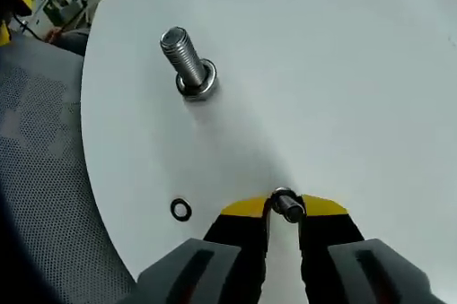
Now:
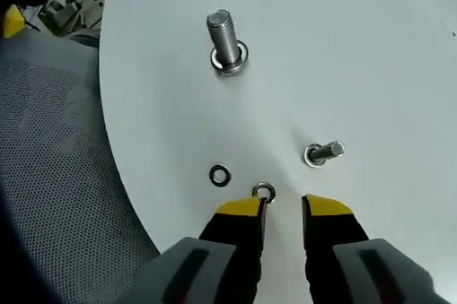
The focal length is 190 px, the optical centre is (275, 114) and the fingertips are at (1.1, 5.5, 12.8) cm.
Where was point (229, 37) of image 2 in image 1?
[189, 57]
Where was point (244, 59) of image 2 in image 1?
[213, 80]
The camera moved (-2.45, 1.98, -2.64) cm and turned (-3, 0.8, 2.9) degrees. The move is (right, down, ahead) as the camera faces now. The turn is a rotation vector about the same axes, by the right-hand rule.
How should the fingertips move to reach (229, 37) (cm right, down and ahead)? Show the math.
In image 1: (189, 57)
Lens distortion: too large to triangulate
Depth: about 13.5 cm
Right of the camera: about -3.6 cm
Down from the camera: about -5.9 cm
Offset = (right, down, depth) - fingertips = (-3.6, -5.9, 13.5) - (1.1, 5.5, 12.8) = (-4.7, -11.4, 0.7) cm
Between the fingers? no
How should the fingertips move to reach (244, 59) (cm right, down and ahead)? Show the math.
In image 1: (213, 80)
Lens distortion: small
Without the rotation = (213, 80) rotated by (3, -0.8, -2.9) degrees = (207, 73)
Shift in x = 207 - 244 = -37 px
Pixels from centre = 207 - 275 = -68 px
Depth = (focal length * move right - pixels from centre * move ahead) / shift = (190 * (-2.45) - (-68) * (-2.64)) / (-37) = (-465.5 - 179.52) / (-37) = -645.02 / (-37) = 17.4 cm
Right of the camera: about -3.0 cm
Down from the camera: about -5.2 cm
Offset = (right, down, depth) - fingertips = (-3.0, -5.2, 17.4) - (1.1, 5.5, 12.8) = (-4.1, -10.7, 4.6) cm
Between the fingers? no
